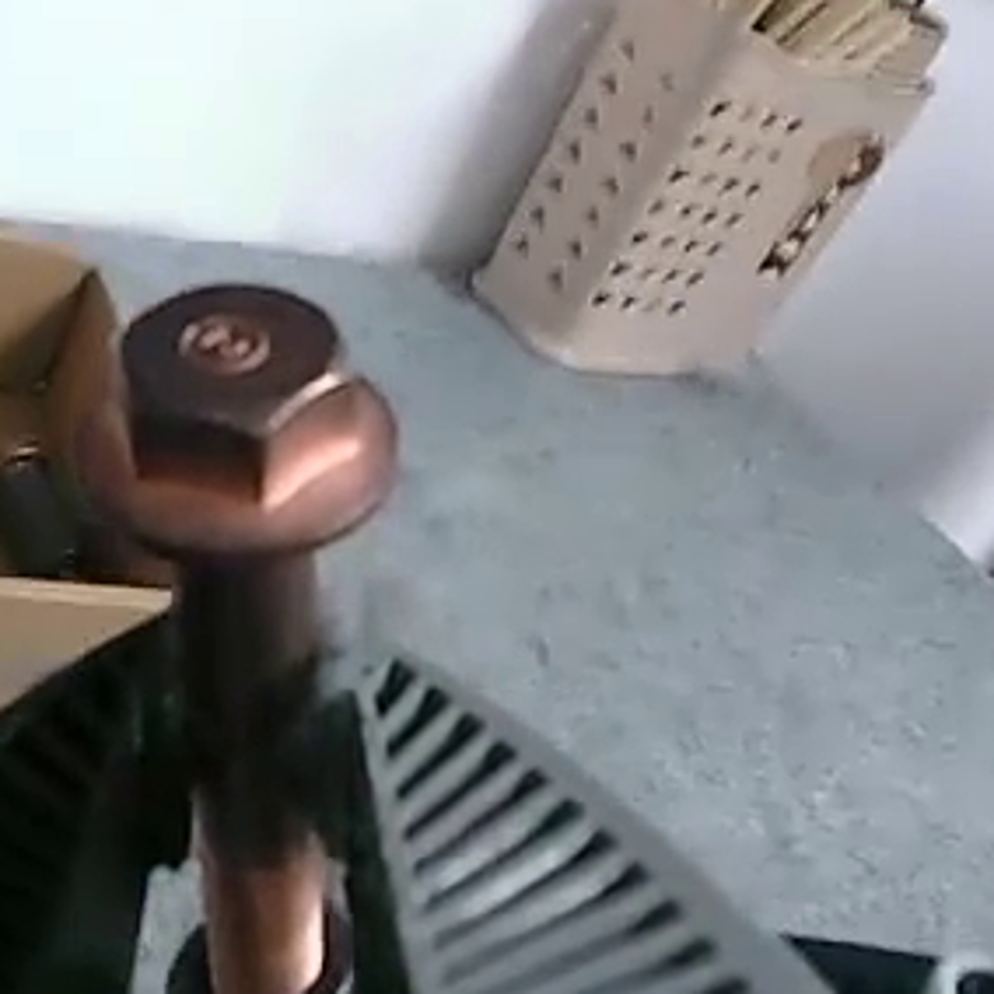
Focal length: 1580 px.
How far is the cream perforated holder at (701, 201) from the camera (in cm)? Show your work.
Physical size ≈ 12.4 cm
Edge pixels: (570, 103), (829, 234)
Size in pixels = √((829 − 570)² + (234 − 103)²) = 290 px
Depth = focal length × physical size ÷ size in pixels = 1580 × 12.4 ÷ 290 = 67.6 cm
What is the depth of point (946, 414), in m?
0.880
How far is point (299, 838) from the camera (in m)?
0.126
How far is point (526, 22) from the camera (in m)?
0.615
